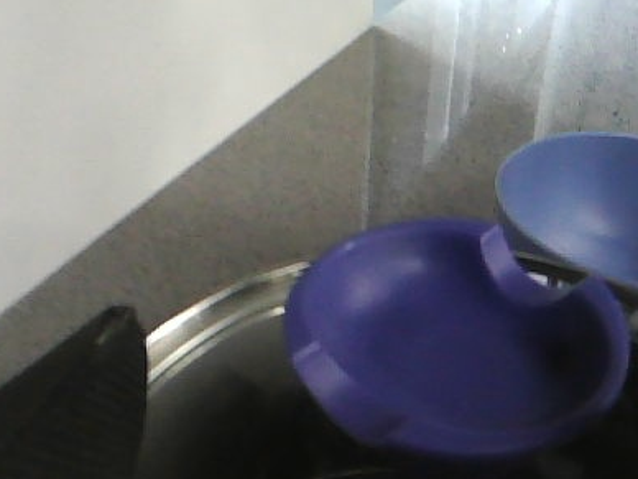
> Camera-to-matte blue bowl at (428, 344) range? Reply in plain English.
By my estimate, the matte blue bowl at (428, 344) is 15.1 cm from the camera.
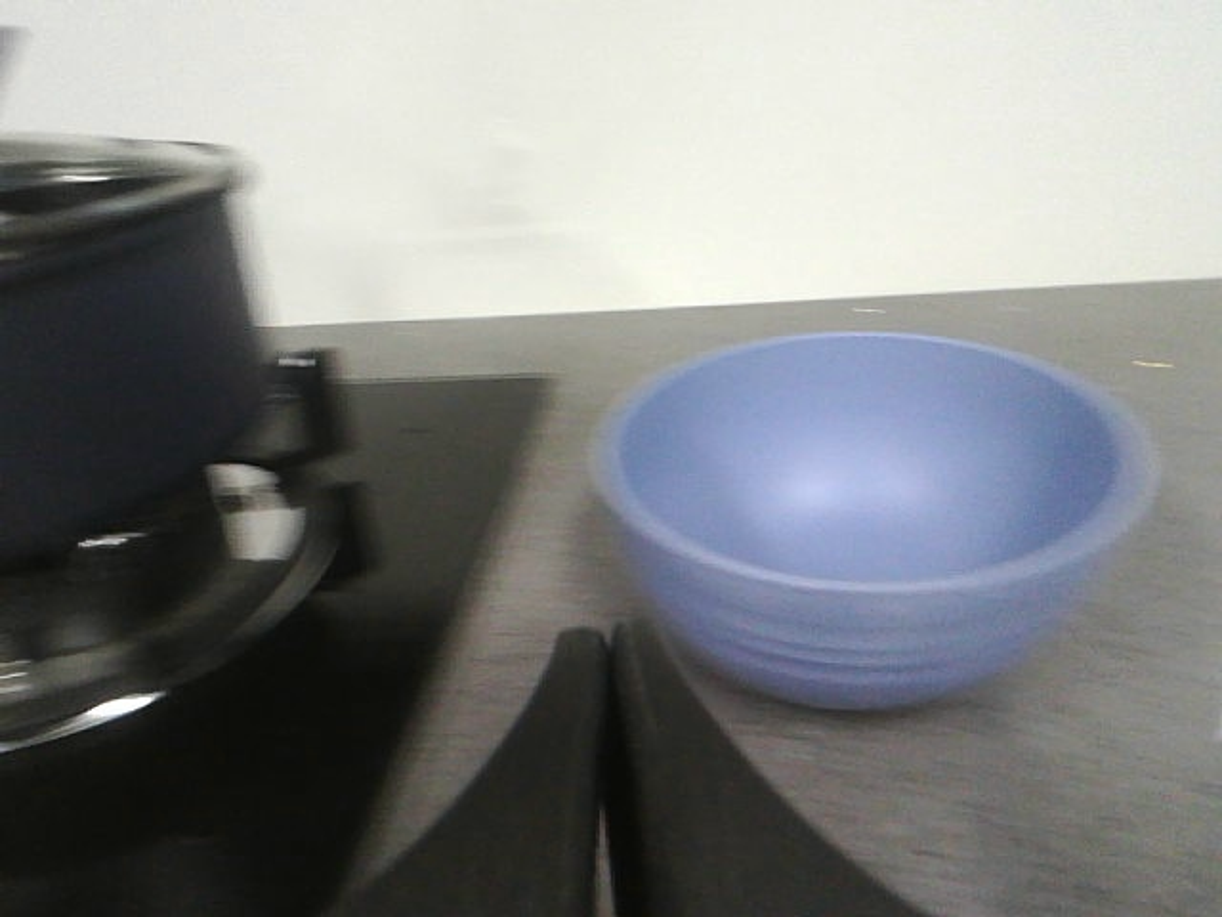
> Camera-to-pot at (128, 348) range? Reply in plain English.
By my estimate, the pot at (128, 348) is 26.3 cm from the camera.
